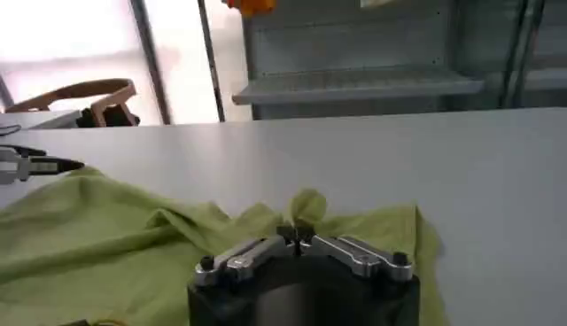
### What's nearer the camera in this picture, the spot at pixel [545, 82] or the spot at pixel [205, 187]?
the spot at pixel [205, 187]

### So how far away from us is the spot at pixel [232, 221] in this picture? A rough figure will do.
Close to 275 millimeters.

### Which lies at the greater depth: the spot at pixel [141, 248] or the spot at pixel [409, 88]?
The spot at pixel [409, 88] is the farther one.

### Give me the range from the camera to the spot at pixel [120, 187]. A rough figure will do.
Its depth is about 342 millimeters.

### how far between the spot at pixel [120, 187] and the spot at pixel [545, 82]
A rough figure will do.
1272 millimeters

### How far from the spot at pixel [205, 187] is the spot at pixel [141, 248]? A rough figure will do.
That's roughly 120 millimeters.

### How much is the distance from the spot at pixel [232, 221] to the spot at pixel [348, 58]? A rough figure will do.
The distance is about 1264 millimeters.

### Depth reading at the spot at pixel [348, 58]? A rough figure will do.
Roughly 1357 millimeters from the viewpoint.

